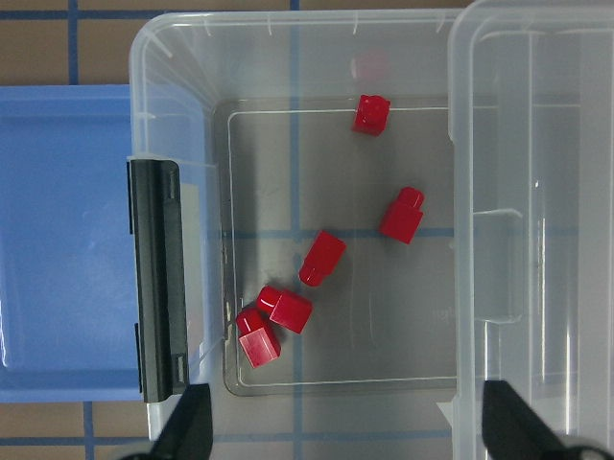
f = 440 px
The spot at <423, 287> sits 50.4 centimetres from the camera.
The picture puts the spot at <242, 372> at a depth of 50.6 centimetres.
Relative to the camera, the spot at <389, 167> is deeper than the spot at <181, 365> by 15.3 centimetres.
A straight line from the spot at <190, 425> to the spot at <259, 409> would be 41.7 centimetres long.
